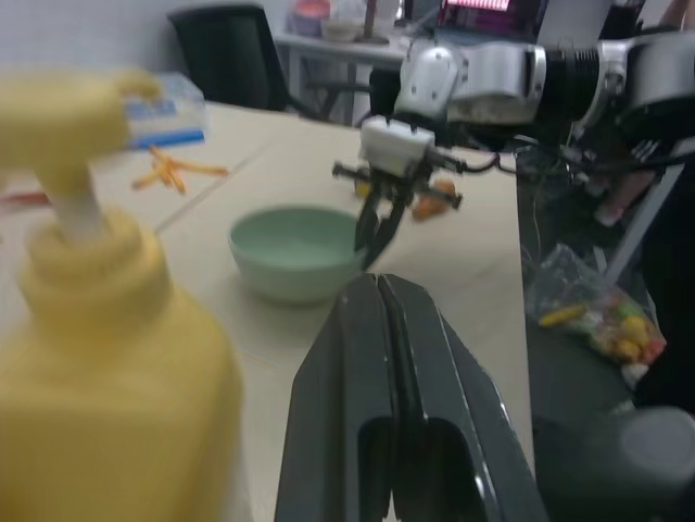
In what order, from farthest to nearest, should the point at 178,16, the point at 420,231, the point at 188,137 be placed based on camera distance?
the point at 178,16
the point at 188,137
the point at 420,231

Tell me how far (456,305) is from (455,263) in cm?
6.8

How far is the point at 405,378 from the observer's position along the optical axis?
0.208ft

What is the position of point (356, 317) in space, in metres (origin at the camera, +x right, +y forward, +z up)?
(0.002, 0.073, -0.009)

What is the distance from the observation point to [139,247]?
10.5 cm

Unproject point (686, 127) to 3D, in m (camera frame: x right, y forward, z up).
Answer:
(0.253, 0.314, 0.101)

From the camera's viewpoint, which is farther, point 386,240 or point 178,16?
point 178,16

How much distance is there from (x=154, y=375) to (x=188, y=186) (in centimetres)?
49.8

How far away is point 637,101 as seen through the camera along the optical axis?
30.8 centimetres

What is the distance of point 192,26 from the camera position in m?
0.918

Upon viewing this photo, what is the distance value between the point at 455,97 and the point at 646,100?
0.440 feet

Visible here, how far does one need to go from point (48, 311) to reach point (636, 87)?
0.377 meters

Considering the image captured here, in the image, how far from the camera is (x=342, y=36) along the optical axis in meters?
1.227

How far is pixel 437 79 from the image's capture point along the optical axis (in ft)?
1.100

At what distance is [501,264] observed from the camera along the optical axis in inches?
18.02

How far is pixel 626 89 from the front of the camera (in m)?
0.316

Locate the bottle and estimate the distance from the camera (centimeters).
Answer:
[108, 360], 9.6 centimeters

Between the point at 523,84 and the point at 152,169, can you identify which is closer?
the point at 523,84
